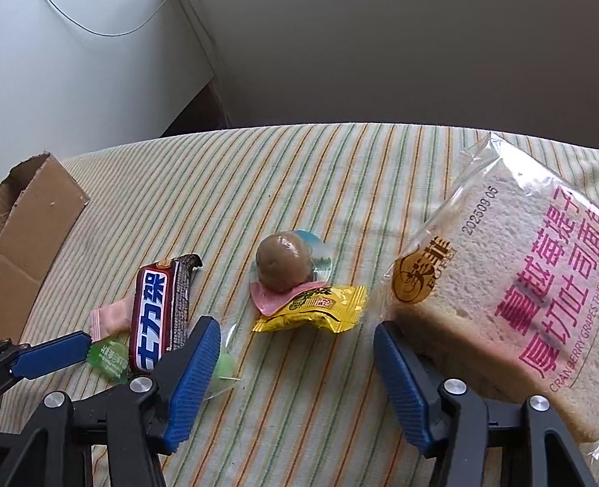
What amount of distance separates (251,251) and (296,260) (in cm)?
3.6

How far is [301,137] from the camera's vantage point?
0.667 feet

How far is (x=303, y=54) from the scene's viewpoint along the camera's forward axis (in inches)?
21.43

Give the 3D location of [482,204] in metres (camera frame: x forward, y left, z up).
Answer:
(0.095, -0.064, 0.014)

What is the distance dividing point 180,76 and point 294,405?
0.668 metres

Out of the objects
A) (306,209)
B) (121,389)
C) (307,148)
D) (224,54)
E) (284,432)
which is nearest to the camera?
(121,389)

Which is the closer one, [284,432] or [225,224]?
[284,432]

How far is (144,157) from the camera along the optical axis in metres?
0.251

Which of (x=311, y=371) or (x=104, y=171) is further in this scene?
(x=104, y=171)

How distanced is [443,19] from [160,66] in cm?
53.8

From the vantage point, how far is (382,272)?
0.447ft

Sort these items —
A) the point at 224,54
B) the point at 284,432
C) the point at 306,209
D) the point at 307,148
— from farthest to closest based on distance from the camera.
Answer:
the point at 224,54 > the point at 307,148 > the point at 306,209 > the point at 284,432

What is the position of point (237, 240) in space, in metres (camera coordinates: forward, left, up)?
(0.169, 0.034, 0.002)

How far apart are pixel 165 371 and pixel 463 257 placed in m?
0.096

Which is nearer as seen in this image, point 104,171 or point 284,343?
point 284,343

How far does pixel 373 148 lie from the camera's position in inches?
7.07

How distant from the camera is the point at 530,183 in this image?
0.299 ft

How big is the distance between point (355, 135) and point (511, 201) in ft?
0.395

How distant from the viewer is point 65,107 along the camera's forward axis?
1.143 feet

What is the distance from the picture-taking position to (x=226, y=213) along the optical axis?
182mm

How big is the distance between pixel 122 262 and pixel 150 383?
139mm

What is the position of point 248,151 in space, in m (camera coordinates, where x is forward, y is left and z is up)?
(0.209, 0.036, 0.064)

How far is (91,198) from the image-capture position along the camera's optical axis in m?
0.251
